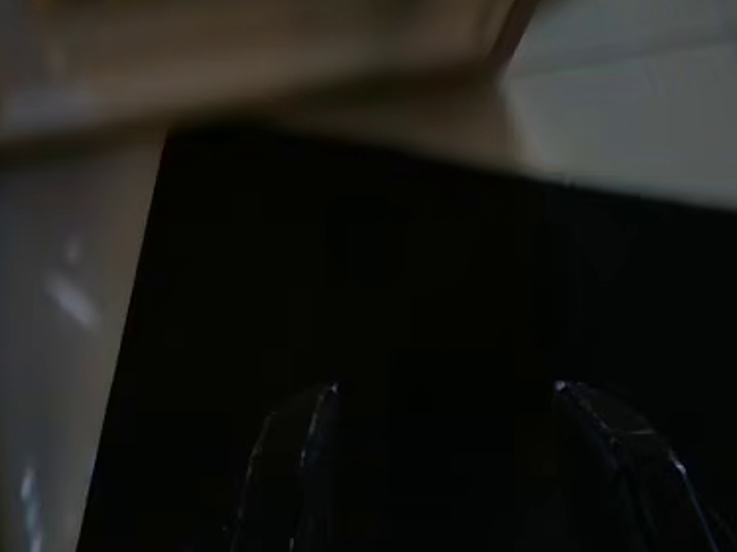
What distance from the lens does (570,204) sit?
84.6 cm

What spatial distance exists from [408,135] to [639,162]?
25.4 cm

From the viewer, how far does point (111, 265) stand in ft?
2.65

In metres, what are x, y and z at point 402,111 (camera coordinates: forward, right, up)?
(0.874, 0.039, 0.179)

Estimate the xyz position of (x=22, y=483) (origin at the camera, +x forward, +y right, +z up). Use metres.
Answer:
(0.723, -0.313, -0.189)

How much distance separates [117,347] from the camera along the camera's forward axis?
0.77 m

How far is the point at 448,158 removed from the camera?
85.8cm

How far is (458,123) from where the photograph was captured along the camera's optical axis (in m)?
0.87

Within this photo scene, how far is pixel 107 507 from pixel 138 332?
0.549 feet

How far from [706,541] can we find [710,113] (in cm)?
91.9

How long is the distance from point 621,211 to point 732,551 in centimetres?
81.3

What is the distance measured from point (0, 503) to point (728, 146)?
0.83 m

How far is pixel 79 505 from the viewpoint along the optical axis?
28.21 inches

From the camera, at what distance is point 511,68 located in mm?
894

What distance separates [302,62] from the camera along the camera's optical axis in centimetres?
82.9

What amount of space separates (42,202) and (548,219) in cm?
52.1

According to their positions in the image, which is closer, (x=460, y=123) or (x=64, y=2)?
(x=64, y=2)

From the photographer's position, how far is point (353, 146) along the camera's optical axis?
33.78 inches

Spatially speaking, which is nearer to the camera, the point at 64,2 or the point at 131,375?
the point at 64,2

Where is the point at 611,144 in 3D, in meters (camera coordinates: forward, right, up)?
(0.872, 0.268, 0.144)
